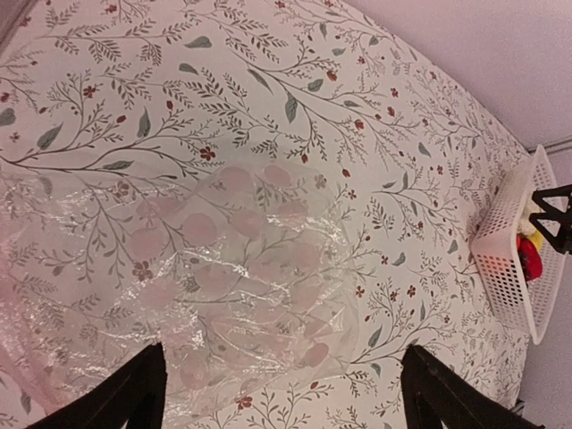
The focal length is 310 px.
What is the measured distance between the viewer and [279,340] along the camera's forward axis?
11.44 inches

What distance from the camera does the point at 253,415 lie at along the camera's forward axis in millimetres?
266

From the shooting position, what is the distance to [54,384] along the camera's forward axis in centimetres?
19.0

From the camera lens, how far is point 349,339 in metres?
0.33

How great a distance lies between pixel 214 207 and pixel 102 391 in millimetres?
229

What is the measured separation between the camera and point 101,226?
236 millimetres

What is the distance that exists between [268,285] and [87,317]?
17.6 centimetres

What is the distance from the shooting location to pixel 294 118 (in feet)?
1.10

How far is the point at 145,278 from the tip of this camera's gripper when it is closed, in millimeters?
195

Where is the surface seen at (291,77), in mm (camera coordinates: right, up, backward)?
(10, 160, -343)

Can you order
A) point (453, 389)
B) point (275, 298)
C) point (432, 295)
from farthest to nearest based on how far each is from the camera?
1. point (432, 295)
2. point (275, 298)
3. point (453, 389)

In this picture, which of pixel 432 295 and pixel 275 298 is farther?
pixel 432 295

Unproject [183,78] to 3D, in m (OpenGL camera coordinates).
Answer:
(-0.103, 0.138, -0.285)

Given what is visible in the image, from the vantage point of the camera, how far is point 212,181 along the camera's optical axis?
11.22 inches

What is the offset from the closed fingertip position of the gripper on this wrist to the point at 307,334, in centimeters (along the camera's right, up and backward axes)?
(2.6, -8.0, -21.2)

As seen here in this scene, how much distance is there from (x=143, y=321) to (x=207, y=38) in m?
0.30

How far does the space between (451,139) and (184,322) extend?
49.8 cm

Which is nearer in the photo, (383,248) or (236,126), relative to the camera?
(236,126)

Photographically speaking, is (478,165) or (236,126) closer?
(236,126)

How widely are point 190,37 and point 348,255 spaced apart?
0.31m

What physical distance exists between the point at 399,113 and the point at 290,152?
8.07 inches

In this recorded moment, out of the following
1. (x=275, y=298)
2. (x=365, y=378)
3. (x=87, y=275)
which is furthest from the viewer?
(x=365, y=378)

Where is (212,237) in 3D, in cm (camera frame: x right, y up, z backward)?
(-6.6, -2.5, -27.8)

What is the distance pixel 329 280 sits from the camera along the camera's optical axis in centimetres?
32.5

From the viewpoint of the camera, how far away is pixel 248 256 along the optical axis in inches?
11.43

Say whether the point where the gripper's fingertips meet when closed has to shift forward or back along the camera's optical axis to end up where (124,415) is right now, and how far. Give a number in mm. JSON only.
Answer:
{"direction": "back", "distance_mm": 30}

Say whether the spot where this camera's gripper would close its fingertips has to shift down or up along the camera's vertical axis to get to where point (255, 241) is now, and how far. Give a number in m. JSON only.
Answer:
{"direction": "up", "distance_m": 0.021}
